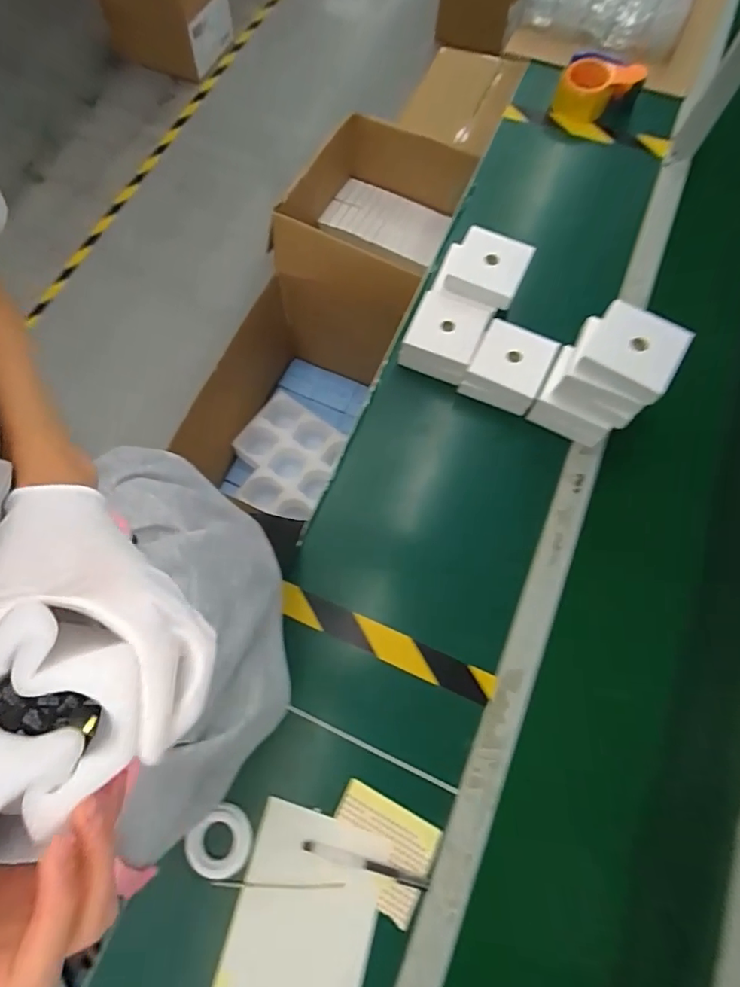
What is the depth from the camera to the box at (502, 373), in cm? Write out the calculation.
Edges: (529, 330), (493, 406)
True size parallel to the image plane ~ 12.4 cm
Apparent size = sqrt((529 - 493)**2 + (406 - 330)**2) = 84 px
Focal length ~ 530 px
Depth = focal length * true size / apparent size = 530 * 12.4 / 84 = 78.2 cm
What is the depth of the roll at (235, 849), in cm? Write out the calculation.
Edges: (247, 816), (193, 871)
True size parallel to the image plane ~ 8.8 cm
Apparent size = sqrt((247 - 193)**2 + (871 - 816)**2) = 77 px
Depth = focal length * true size / apparent size = 530 * 8.8 / 77 = 60.6 cm
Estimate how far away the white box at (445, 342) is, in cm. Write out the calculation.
Edges: (462, 297), (424, 375)
True size parallel to the image plane ~ 13.0 cm
Apparent size = sqrt((462 - 424)**2 + (375 - 297)**2) = 87 px
Depth = focal length * true size / apparent size = 530 * 13.0 / 87 = 79.2 cm
